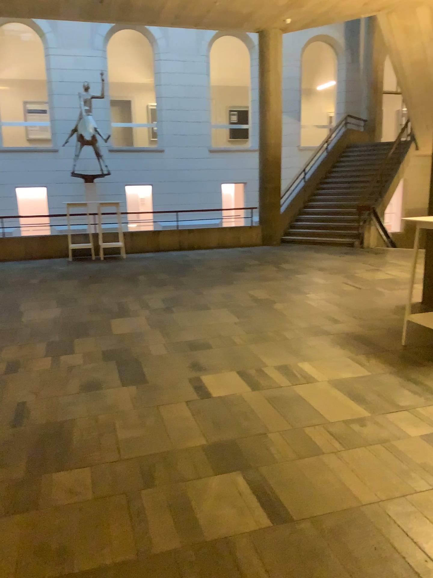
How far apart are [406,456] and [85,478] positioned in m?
1.75

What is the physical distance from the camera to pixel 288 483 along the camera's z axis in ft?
8.04

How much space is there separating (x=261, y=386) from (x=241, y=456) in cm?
97

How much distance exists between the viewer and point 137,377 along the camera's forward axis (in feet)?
12.7

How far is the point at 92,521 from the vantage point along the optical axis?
2203mm

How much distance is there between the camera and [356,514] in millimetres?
2209

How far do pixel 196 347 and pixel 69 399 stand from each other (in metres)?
1.40

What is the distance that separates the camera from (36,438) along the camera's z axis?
2.94m

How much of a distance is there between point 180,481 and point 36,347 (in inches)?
101

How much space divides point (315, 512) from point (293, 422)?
2.82 ft

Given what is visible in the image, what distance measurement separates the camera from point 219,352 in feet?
14.4

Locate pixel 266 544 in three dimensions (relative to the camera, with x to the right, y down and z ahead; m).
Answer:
(0.22, 1.12, 2.05)

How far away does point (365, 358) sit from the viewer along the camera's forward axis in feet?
13.5

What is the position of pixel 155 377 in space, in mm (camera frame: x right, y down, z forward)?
(-484, 761, 3865)

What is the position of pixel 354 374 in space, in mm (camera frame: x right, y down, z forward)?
(1096, 728, 3789)

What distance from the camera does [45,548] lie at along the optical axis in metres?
2.04

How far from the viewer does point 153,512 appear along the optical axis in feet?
7.40
